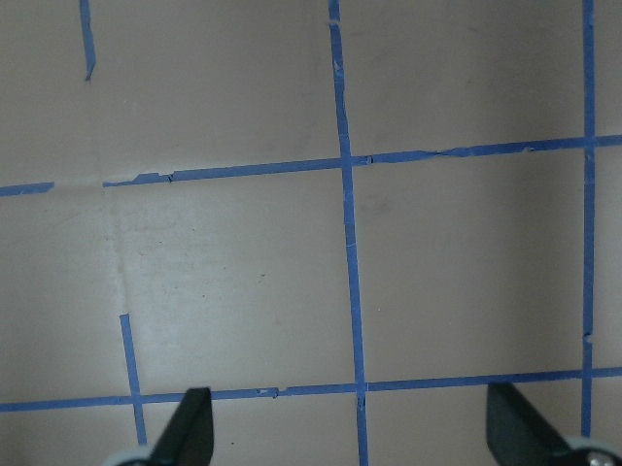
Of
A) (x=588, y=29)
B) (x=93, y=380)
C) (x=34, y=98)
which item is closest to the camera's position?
(x=588, y=29)

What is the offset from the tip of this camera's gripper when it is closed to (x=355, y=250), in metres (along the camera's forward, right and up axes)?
(0.311, 0.032, 0.039)

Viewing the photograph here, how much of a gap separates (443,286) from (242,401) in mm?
252

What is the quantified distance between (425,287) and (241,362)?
213 millimetres

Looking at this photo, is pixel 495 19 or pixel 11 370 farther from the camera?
pixel 11 370

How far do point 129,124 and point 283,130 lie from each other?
6.19 inches

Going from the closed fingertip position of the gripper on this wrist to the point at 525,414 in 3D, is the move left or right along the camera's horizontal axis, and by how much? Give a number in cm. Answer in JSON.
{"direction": "right", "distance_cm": 4.6}

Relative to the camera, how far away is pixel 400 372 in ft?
1.600

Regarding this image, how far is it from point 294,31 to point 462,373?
1.291 feet

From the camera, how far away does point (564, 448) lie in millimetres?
110

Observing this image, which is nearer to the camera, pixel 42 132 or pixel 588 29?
pixel 588 29

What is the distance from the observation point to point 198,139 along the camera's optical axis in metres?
0.461

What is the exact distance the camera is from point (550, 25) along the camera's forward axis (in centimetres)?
43.2

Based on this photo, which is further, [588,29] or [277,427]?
[277,427]

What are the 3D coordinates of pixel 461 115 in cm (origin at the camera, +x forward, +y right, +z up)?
(44.8, 14.7, 11.7)

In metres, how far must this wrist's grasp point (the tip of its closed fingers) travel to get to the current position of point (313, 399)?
0.358

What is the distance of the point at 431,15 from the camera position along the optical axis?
17.14 inches

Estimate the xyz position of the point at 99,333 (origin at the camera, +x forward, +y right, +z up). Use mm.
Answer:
(494, -233, -110)

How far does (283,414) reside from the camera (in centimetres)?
49.9

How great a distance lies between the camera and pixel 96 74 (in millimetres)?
455

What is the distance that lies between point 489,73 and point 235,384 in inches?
16.41

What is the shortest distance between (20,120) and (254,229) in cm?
26.5

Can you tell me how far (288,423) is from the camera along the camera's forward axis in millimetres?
501

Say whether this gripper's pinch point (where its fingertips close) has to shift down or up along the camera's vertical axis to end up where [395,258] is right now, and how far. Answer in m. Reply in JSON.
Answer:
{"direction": "up", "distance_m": 0.031}

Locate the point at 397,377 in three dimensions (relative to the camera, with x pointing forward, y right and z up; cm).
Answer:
(48.9, 9.2, -15.6)

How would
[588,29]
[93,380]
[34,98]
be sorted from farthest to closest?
[93,380] → [34,98] → [588,29]

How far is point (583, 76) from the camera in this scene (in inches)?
17.24
